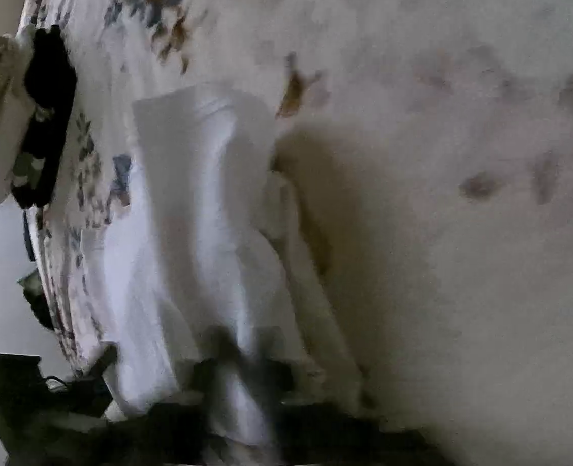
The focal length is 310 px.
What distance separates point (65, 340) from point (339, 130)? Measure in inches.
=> Best guess: 33.6 inches.
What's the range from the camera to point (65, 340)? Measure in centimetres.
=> About 65.0 centimetres from the camera.
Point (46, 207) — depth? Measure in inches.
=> Somewhere near 21.7 inches.
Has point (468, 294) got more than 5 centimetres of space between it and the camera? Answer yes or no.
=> Yes.
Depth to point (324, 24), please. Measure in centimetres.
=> 13.2 centimetres from the camera.
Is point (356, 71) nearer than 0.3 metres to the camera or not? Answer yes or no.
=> Yes.
